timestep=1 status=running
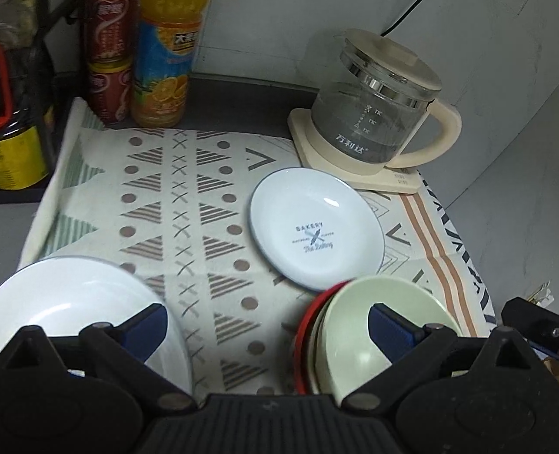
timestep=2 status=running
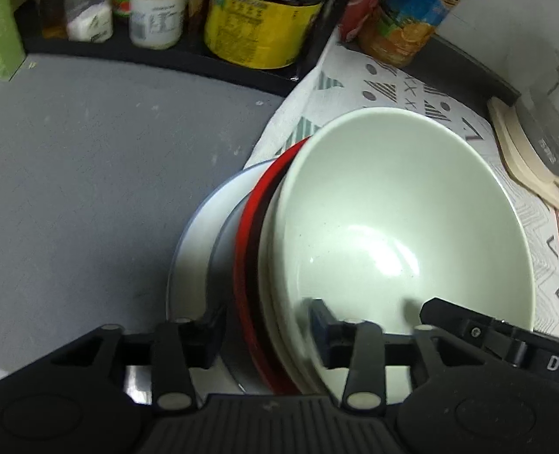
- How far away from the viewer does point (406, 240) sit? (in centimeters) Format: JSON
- {"answer_cm": 18.6}
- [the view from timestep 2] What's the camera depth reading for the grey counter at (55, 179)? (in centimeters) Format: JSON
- {"answer_cm": 21.1}
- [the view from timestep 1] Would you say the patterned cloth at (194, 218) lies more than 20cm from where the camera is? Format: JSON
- {"answer": true}
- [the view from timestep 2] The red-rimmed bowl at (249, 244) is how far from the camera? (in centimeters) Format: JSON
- {"answer_cm": 11.7}
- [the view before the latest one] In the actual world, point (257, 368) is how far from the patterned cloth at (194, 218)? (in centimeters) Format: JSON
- {"answer_cm": 17.8}
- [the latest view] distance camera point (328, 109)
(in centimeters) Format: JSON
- {"answer_cm": 31.0}
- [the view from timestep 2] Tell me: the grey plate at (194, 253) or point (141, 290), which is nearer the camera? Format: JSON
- {"answer": "grey plate at (194, 253)"}
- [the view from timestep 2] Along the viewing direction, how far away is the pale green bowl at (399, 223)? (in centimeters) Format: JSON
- {"answer_cm": 18.3}
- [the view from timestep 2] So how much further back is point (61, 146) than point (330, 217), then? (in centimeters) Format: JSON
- {"answer_cm": 5.3}
